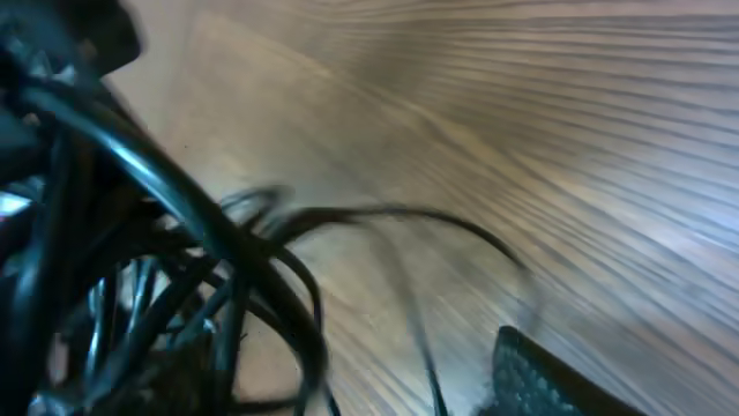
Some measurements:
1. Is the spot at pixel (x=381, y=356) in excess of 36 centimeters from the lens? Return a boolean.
False
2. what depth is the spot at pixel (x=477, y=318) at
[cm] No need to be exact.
Around 23 centimeters.
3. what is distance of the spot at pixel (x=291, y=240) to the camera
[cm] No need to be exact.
About 38 centimeters.
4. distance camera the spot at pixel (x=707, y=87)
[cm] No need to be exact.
I'd estimate 17 centimeters.
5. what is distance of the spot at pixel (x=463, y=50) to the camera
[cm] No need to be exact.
It's roughly 27 centimeters from the lens.
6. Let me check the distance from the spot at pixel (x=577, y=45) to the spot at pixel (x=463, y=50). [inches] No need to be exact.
Approximately 3 inches.
